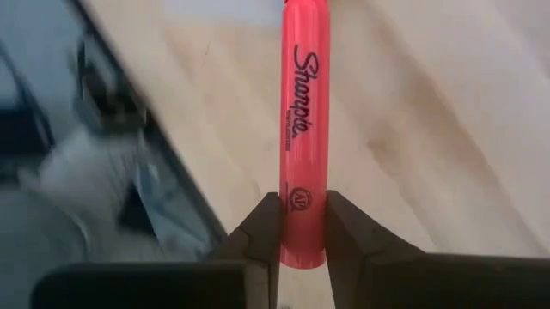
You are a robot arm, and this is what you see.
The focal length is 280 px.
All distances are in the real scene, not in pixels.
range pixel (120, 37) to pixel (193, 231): 20.2 centimetres
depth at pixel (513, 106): 14.3 centimetres
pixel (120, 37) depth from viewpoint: 26.7 centimetres
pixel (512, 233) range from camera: 15.4 centimetres
